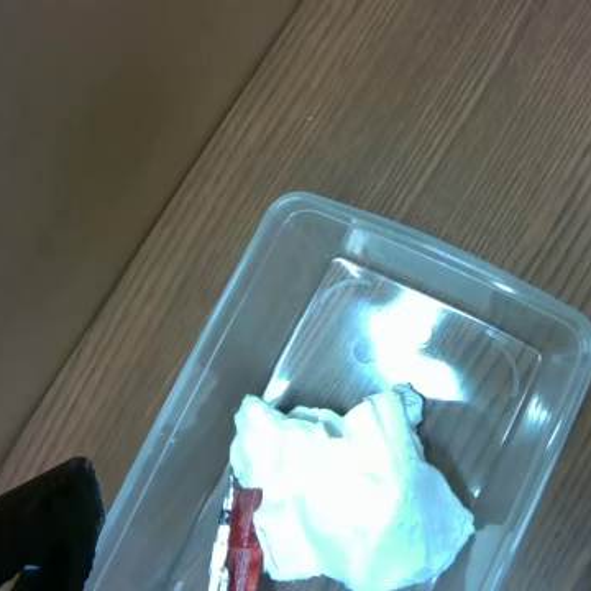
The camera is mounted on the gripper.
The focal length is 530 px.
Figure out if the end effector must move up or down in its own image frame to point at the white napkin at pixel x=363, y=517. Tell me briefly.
Down, in the camera frame.
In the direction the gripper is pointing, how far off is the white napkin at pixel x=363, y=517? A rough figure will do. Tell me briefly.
That'd be 16 centimetres.
